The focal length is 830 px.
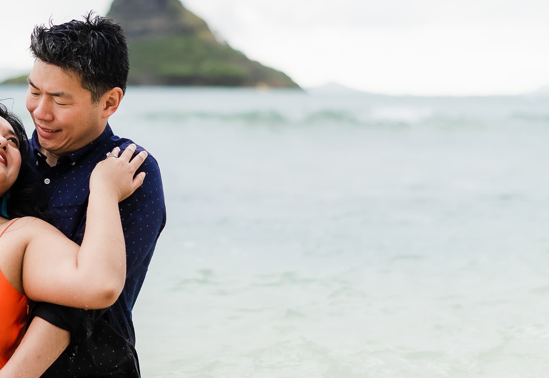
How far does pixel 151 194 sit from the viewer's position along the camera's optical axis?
3222mm

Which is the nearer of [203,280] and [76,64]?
[76,64]

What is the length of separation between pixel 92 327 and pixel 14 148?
75cm

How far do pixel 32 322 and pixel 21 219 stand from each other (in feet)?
1.29

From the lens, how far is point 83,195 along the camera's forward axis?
3169 mm

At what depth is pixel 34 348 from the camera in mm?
2952

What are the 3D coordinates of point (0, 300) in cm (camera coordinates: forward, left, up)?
(293, 99, -40)

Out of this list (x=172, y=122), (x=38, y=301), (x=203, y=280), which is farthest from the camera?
(x=172, y=122)

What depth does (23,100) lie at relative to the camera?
62.5m

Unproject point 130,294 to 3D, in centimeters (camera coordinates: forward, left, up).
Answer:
(338, 59, -43)

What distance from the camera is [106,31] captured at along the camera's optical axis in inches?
125

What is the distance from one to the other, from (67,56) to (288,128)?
32770 millimetres

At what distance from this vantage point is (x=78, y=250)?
9.70 feet

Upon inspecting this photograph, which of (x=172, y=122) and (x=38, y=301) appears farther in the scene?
(x=172, y=122)

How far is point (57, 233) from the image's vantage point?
3042mm

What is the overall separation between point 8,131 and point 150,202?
2.05 feet

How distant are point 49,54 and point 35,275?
834 mm

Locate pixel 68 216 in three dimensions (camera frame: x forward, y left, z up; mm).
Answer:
(3173, 797, -109)

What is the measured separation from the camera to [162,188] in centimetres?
299

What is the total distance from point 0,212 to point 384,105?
5215 centimetres

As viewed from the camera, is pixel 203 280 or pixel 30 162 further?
pixel 203 280

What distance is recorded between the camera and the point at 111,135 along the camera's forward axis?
3.35 meters

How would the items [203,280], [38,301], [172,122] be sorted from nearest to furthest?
[38,301] → [203,280] → [172,122]
